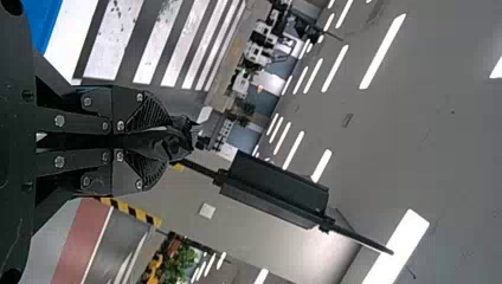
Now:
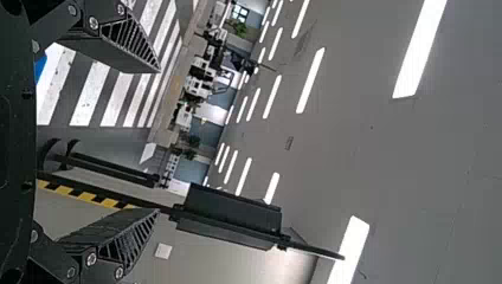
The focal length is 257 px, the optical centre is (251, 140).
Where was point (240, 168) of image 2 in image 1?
[291, 141]
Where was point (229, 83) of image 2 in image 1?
[289, 51]
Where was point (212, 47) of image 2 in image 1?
[276, 12]
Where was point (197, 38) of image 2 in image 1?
[261, 1]
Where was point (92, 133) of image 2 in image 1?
[153, 91]
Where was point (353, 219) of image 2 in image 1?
[410, 213]
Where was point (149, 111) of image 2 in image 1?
[208, 75]
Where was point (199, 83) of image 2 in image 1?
[259, 50]
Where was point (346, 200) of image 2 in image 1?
[404, 191]
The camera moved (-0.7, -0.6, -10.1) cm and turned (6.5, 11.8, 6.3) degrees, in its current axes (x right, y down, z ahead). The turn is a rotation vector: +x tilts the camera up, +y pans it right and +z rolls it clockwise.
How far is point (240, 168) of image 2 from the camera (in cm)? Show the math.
In image 1: (291, 141)
Lens distortion: small
With the camera's turn undone = (291, 141) rotated by (-6.5, -11.8, -6.3) degrees = (239, 169)
Shift in x = 239 − 240 = -1 px, too small to triangulate
Depth ≈ 710.2 cm
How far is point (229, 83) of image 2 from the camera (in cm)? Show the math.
In image 1: (289, 51)
Lens distortion: small
With the camera's turn undone = (289, 51) rotated by (-6.5, -11.8, -6.3) degrees = (227, 82)
Shift in x = 227 − 229 = -2 px, too small to triangulate
Depth ≈ 1133.9 cm
